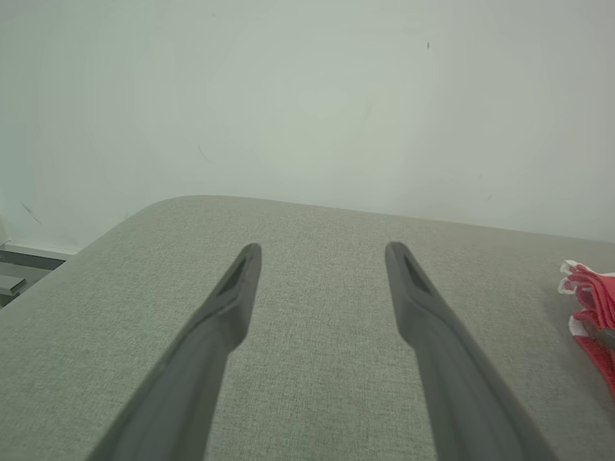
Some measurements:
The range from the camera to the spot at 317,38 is 53.6 cm.
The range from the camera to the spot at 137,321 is 25.8 cm.
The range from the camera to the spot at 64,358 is 22.6 cm.
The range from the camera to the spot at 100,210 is 72.9 cm.
